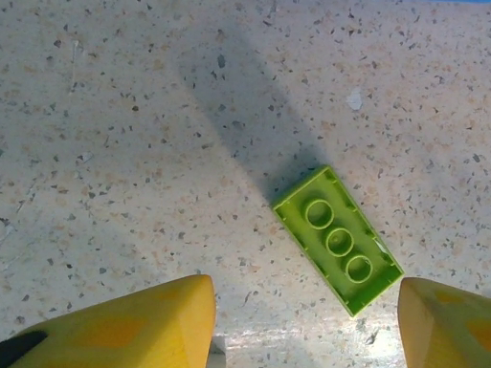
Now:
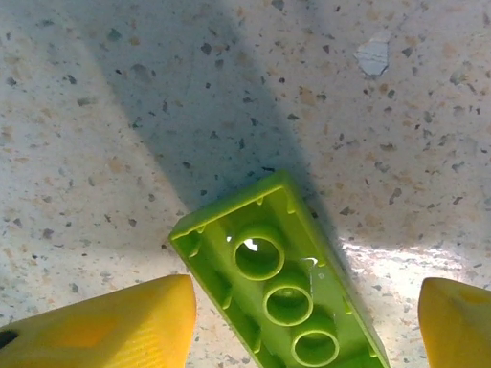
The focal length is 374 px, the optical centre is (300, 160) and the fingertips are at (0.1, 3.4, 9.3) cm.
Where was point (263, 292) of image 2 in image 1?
[324, 237]
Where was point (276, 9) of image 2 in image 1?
[304, 83]
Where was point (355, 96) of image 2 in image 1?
[349, 121]
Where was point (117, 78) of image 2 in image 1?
[224, 130]
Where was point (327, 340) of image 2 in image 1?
[365, 263]
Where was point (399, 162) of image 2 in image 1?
[378, 153]
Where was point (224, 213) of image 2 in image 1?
[296, 191]
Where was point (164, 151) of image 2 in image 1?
[252, 168]
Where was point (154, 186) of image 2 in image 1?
[247, 191]
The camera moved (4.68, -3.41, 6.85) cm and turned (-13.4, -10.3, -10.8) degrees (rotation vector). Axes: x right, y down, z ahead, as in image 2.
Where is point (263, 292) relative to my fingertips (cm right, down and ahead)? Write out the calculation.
Match in image 1: (324, 237)
Lens distortion: small
With the camera's turn undone = (324, 237) rotated by (13.4, 10.3, 10.8) degrees = (385, 159)
Parallax in y = 159 - 292 = -133 px
Pixels from centre = 159 - 160 = -1 px
Depth = (focal length × move down - pixels from centre × move ahead) / parallax = (374 × (-3.41) - (-1) × 6.85) / (-133) = (-1275.34 - (-6.85)) / (-133) = -1268.49 / (-133) = 9.5 cm
Right of the camera = (x - centre x) × depth / focal length = (263 - 300) × 9.5 / 374 = -0.9 cm
Down from the camera = (y - centre y) × depth / focal length = (292 - 160) × 9.5 / 374 = 3.4 cm
Offset = (right, down, depth) - fingertips = (-0.9, 3.4, 9.5) - (0.1, 3.4, 9.3) = (-1.0, 0.0, 0.2) cm
Between the fingers? yes
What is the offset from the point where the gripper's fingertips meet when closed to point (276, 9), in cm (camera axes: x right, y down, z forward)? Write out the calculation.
Match in image 1: (304, 83)
Lens distortion: small
With the camera's turn undone = (304, 83) rotated by (13.4, 10.3, 10.8) degrees = (400, -8)
Parallax in x = 400 - 276 = 124 px
Pixels from centre = 400 - 300 = 100 px
Depth = (focal length × move right - pixels from centre × move ahead) / parallax = (374 × 4.68 - 100 × 6.85) / 124 = (1750.32 - 685) / 124 = 1065.32 / 124 = 8.6 cm
Right of the camera = (x - centre x) × depth / focal length = (276 - 300) × 8.6 / 374 = -0.6 cm
Down from the camera = (y - centre y) × depth / focal length = (9 - 160) × 8.6 / 374 = -3.5 cm
Offset = (right, down, depth) - fingertips = (-0.6, -3.5, 8.6) - (0.1, 3.4, 9.3) = (-0.7, -6.9, -0.7) cm
Between the fingers? no
